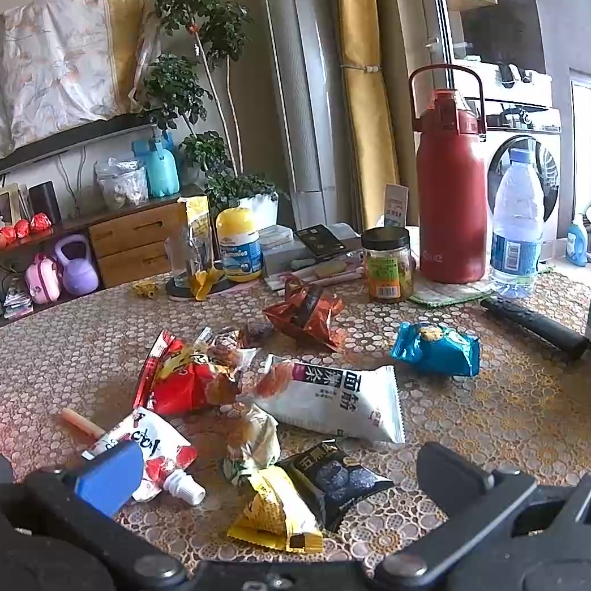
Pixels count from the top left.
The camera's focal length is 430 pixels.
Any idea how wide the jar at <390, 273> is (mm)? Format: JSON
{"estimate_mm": 57}

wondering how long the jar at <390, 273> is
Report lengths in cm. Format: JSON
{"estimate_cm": 9.7}

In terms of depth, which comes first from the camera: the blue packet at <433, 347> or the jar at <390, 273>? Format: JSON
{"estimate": "blue packet"}

